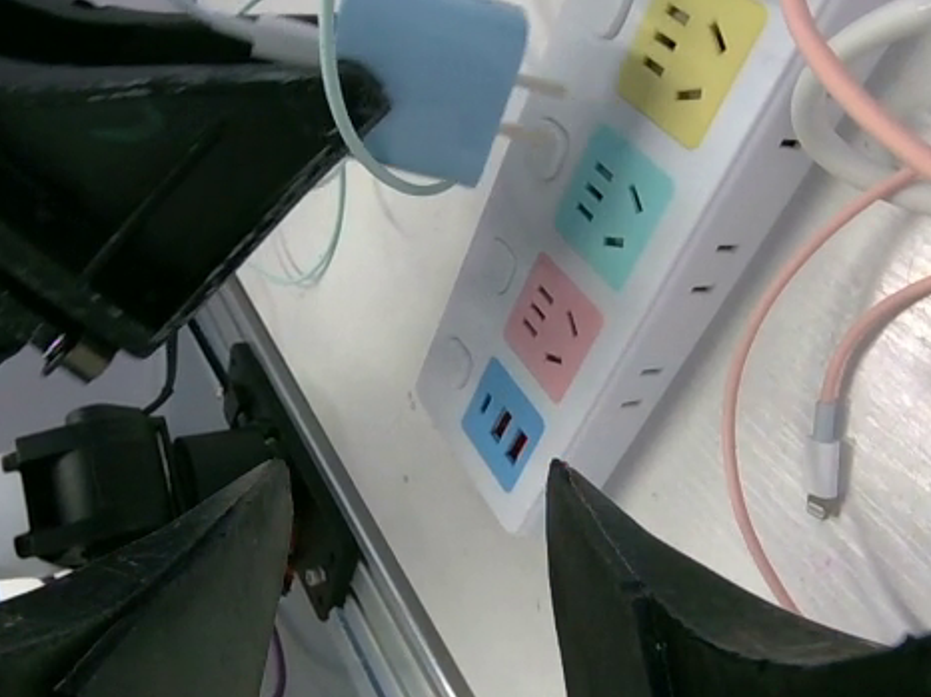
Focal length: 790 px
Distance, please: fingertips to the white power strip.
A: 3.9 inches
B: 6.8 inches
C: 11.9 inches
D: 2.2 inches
A

